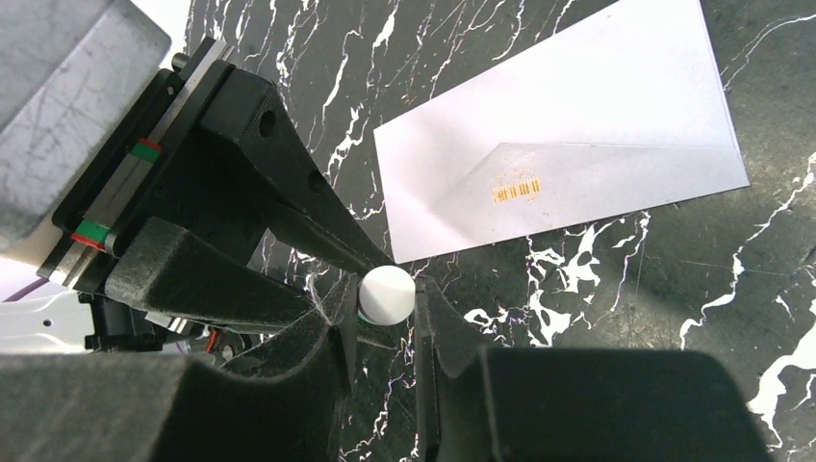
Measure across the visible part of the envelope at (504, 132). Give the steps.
Real size: about 22.0 cm
Opposite edges: (378, 161), (721, 84)
Size in the image = sqrt((721 - 378)^2 + (161 - 84)^2) = 352 px
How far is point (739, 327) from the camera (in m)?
0.191
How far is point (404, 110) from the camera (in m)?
0.318
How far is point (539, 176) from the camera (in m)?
0.249
